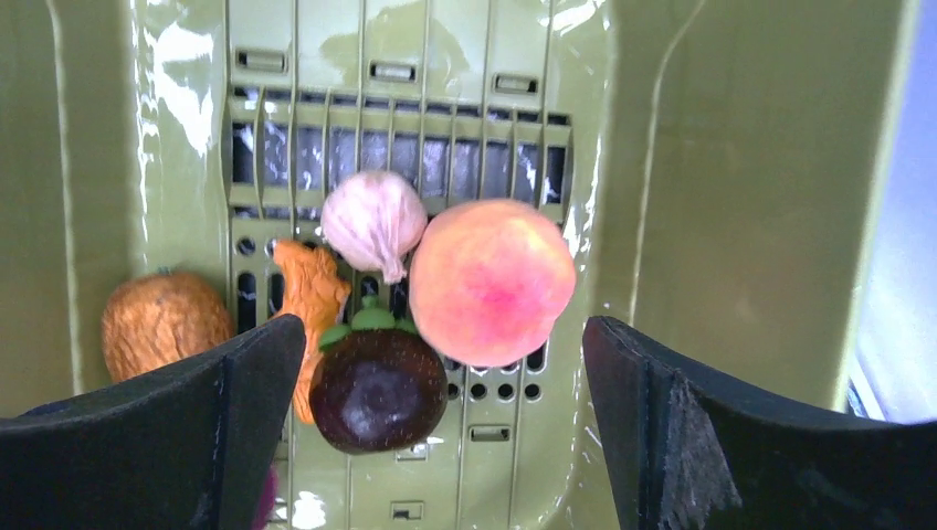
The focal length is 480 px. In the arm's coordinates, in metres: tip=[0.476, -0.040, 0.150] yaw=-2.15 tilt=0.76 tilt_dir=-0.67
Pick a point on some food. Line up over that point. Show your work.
Food: pixel (493, 271)
Spot straight below the gripper: (435, 295)
Error right in the image ≈ 0.023 m
Error up in the image ≈ 0.010 m
Image right, in the arm's axes = (cos(yaw), sin(yaw)) = (cos(-2.15), sin(-2.15)) = (-0.547, -0.837)
Image up, in the arm's axes = (-sin(yaw), cos(yaw)) = (0.837, -0.547)
Move = error right * image right + error up * image up = 0.023 * (-0.547, -0.837) + 0.010 * (0.837, -0.547) = (-0.004, -0.025) m
Goal = tip + move = (0.476, -0.040) + (-0.004, -0.025) = (0.472, -0.065) m
Length of the move = sqrt((-0.004)^2 + (-0.025)^2) = 0.025 m
Lined up already (within 0.02 m)? 0.025 >= 0.02, so no
